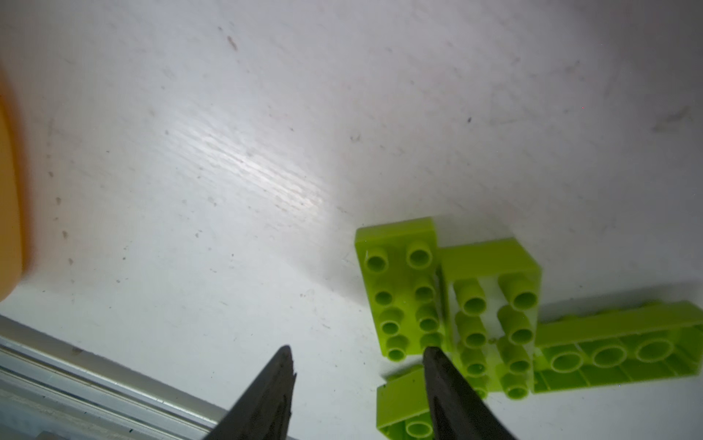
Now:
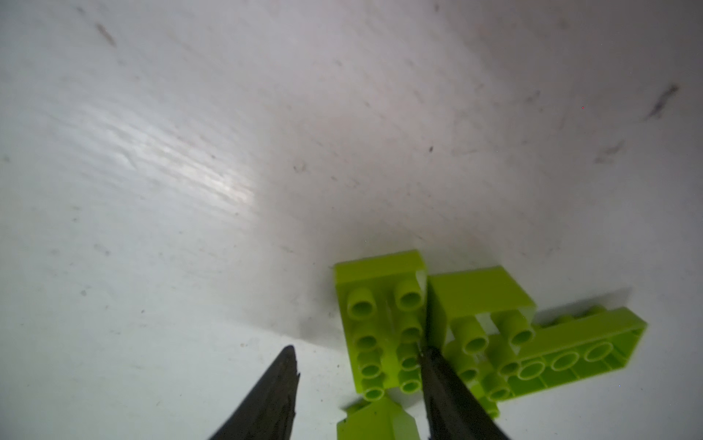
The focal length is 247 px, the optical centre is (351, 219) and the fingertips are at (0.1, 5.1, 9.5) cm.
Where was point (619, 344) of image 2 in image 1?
[683, 343]
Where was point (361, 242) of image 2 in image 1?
[403, 206]
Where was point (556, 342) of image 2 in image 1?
[594, 331]
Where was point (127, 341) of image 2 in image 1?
[219, 279]
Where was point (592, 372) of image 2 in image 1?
[649, 375]
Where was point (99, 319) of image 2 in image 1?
[203, 258]
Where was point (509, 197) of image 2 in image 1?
[549, 167]
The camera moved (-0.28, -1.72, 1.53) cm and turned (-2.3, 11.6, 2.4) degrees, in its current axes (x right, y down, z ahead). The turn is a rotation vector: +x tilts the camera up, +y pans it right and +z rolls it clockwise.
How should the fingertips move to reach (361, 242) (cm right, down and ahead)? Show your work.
In image 1: (403, 206)
Lens distortion: small
Corrected for the turn = (403, 206) rotated by (2.3, -11.6, -2.4) degrees = (352, 195)
Shift in y = 195 - 242 = -47 px
Pixels from centre = 195 - 219 = -24 px
Depth = (focal length * move down - pixels from centre * move ahead) / shift = (247 * (-1.72) - (-24) * 1.53) / (-47) = (-424.84 - (-36.72)) / (-47) = -388.12 / (-47) = 8.3 cm
Right of the camera = (x - centre x) * depth / focal length = (361 - 351) * 8.3 / 247 = 0.3 cm
Down from the camera = (y - centre y) * depth / focal length = (242 - 219) * 8.3 / 247 = 0.8 cm
Offset = (right, down, depth) - fingertips = (0.3, 0.8, 8.3) - (0.1, 5.1, 9.5) = (0.2, -4.3, -1.2) cm
Would the fingertips close on that exact spot? no
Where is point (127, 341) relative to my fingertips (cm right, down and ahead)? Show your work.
In image 1: (219, 279)
Lens distortion: small
Corrected for the turn = (219, 279) rotated by (2.3, -11.6, -2.4) degrees = (151, 284)
Shift in y = 284 - 341 = -57 px
Pixels from centre = 284 - 219 = 65 px
Depth = (focal length * move down - pixels from centre * move ahead) / shift = (247 * (-1.72) - 65 * 1.53) / (-57) = (-424.84 - 99.45) / (-57) = -524.29 / (-57) = 9.2 cm
Right of the camera ~ -8.4 cm
Down from the camera ~ 4.3 cm
Offset = (right, down, depth) - fingertips = (-8.4, 4.3, 9.2) - (0.1, 5.1, 9.5) = (-8.5, -0.8, -0.3) cm
Would the fingertips close on that exact spot? no
